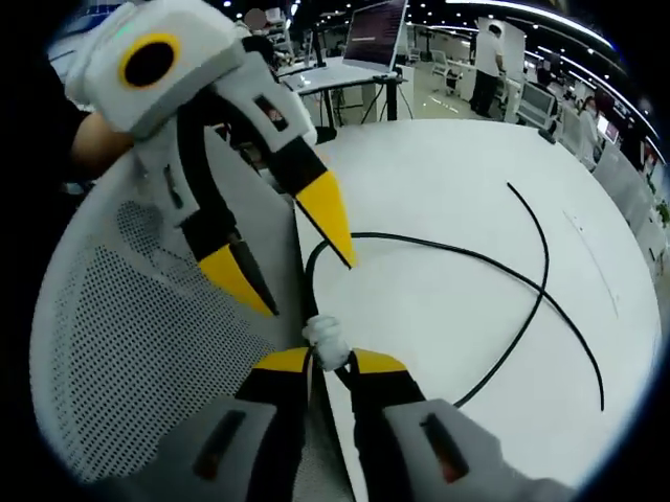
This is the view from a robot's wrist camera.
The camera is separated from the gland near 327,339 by 11 cm.
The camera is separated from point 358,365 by 9 cm.
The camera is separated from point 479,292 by 23 cm.
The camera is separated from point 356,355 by 10 cm.
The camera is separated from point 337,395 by 19 cm.
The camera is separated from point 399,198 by 34 cm.
